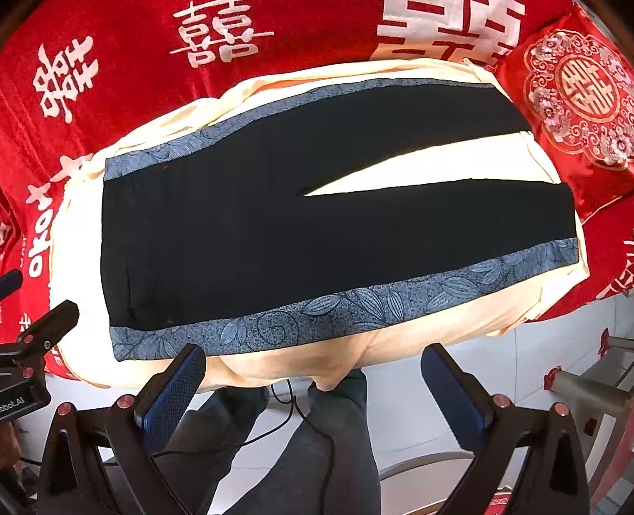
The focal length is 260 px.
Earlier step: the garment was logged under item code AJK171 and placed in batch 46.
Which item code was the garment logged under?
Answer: The garment was logged under item code AJK171.
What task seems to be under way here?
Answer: It looks like a garment has been laid out flat, probably to be folded.
Camera-to-cream cloth @ 277,368 range? (in inches)
Answer: 13.2 inches, roughly.
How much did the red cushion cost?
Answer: The photo can't tell me what the cushion cost.
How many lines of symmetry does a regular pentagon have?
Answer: A regular pentagon has five lines of symmetry.
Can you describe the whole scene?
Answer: A pair of black trousers with patterned blue-grey bands along the sides lies flat on a cream cloth, over a red cover with white Chinese characters. A red cushion with an ornate round design sits at the upper right. Black gripper parts reach in from the lower edges, and someone's legs in dark grey trousers show at the bottom above a white tiled floor.
Which is closer to the camera if you compare pixel 271,100 and pixel 384,194?
Answer: It looks like pixel 384,194 is nearer.
